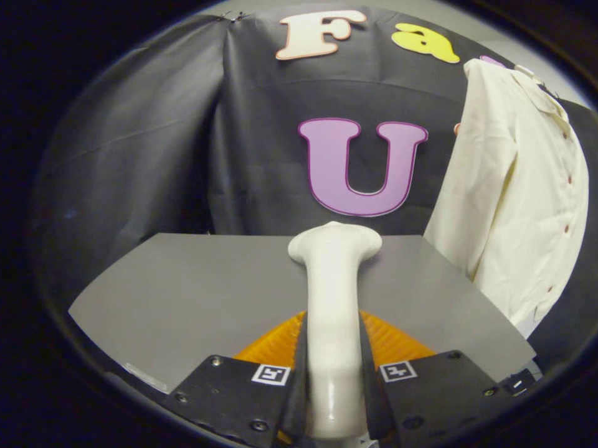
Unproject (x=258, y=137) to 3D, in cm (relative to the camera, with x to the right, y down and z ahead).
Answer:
(-11.6, -26.3, 49.4)

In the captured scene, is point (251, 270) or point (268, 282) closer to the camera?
point (268, 282)

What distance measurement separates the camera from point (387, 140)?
41.8 centimetres

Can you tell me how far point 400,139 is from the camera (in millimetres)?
402

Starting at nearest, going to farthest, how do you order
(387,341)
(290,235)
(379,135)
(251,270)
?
1. (387,341)
2. (251,270)
3. (379,135)
4. (290,235)

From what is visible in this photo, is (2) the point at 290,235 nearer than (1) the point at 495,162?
No

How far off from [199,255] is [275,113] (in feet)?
1.412

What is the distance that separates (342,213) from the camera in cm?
54.2

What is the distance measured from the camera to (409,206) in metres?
0.487

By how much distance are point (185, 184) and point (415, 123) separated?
0.573m

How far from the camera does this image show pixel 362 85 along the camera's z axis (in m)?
0.384

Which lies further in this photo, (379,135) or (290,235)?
(290,235)

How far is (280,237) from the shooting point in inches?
13.31

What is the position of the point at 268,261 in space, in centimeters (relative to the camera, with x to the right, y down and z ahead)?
(-4.2, 5.5, 26.5)

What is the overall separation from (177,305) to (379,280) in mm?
222

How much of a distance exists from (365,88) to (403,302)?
536mm

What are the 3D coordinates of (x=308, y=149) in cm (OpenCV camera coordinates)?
(1.7, -22.0, 49.7)

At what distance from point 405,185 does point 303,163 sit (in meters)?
0.271

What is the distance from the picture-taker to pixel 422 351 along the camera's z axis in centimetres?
7.0

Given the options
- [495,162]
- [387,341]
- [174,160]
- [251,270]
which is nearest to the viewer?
[387,341]

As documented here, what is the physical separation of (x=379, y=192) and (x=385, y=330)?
0.450 metres

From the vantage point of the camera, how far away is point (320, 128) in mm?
460

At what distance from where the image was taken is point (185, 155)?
0.378 metres
